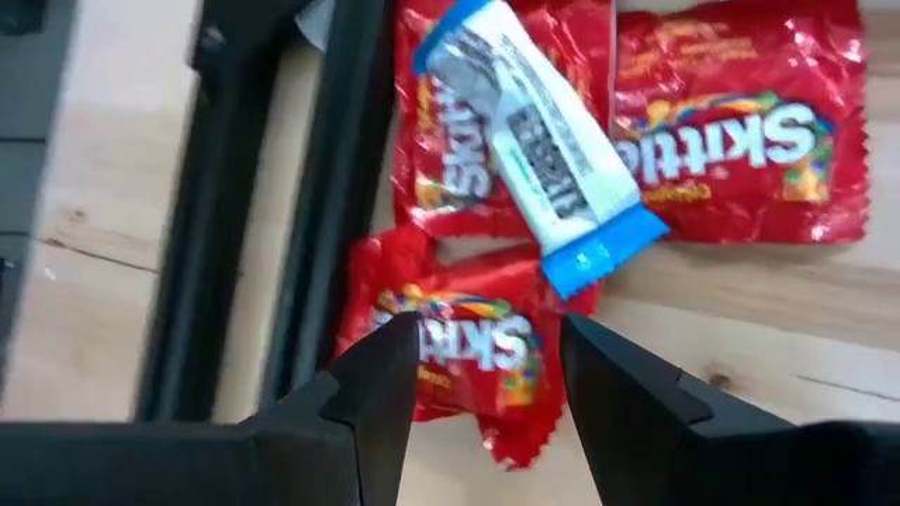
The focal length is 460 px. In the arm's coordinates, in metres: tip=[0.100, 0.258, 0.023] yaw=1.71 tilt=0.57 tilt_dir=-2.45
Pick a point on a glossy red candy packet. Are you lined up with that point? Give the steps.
Glossy red candy packet: at (485, 301)
Spot straight below the gripper: (510, 333)
Offset right in the image ≈ -0.007 m
Offset up in the image ≈ 0.009 m
Image right, in the arm's axes = (cos(yaw), sin(yaw)) = (cos(1.71), sin(1.71)) = (-0.139, 0.990)
Image up, in the arm's axes = (-sin(yaw), cos(yaw)) = (-0.990, -0.139)
Move = offset right · image right + offset up · image up = -0.007 · (-0.139, 0.990) + 0.009 · (-0.990, -0.139) = (-0.008, -0.008) m
New position = tip + move = (0.100, 0.258) + (-0.008, -0.008) = (0.092, 0.250) m
Length of the move = √((-0.008)² + (-0.008)²) = 0.011 m
Lined up (within 0.02 m)? 0.011 < 0.02, so yes
